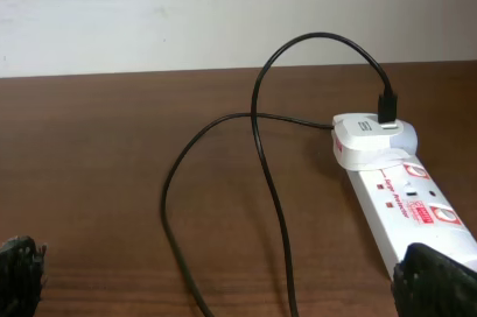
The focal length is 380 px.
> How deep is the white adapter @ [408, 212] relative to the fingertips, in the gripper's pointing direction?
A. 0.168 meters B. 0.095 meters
A. 0.168 meters
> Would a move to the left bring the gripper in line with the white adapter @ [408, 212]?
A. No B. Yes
A. No
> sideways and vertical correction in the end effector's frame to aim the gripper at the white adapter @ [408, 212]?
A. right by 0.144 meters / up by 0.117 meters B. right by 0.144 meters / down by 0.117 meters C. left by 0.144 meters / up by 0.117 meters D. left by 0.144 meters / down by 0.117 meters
B. right by 0.144 meters / down by 0.117 meters
